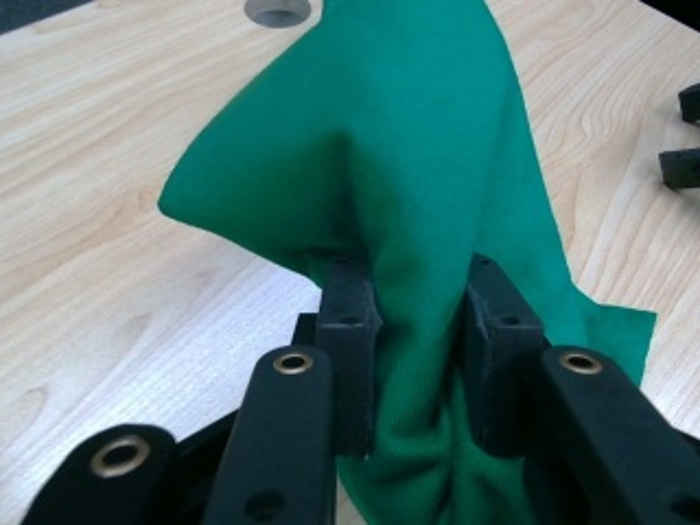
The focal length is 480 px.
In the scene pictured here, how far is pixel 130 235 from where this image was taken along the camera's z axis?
9.65 inches

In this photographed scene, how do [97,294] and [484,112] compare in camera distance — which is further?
[97,294]

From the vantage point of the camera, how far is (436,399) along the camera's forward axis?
0.294 ft

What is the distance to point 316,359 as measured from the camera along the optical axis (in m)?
0.072

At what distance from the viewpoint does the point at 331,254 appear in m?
0.125

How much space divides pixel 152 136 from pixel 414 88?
229 mm

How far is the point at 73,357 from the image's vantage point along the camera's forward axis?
0.212 metres

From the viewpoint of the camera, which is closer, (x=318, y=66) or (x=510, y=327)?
(x=510, y=327)

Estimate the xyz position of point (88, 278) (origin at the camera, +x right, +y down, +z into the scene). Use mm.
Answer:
(-126, 8, 231)

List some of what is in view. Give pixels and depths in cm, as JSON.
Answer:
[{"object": "green cloth", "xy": [412, 165], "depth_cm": 9.1}]

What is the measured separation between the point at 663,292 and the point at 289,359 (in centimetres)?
25.1

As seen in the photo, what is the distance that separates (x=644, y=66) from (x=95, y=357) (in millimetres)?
409

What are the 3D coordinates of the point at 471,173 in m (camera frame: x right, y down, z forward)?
(0.025, -0.018, 0.096)

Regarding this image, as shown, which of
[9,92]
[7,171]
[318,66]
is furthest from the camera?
[9,92]

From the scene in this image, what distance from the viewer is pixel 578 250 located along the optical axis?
25.9 centimetres

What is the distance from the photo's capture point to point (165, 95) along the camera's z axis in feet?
0.974

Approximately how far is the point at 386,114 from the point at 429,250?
0.091 ft

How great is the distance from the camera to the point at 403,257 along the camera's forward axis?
91 mm
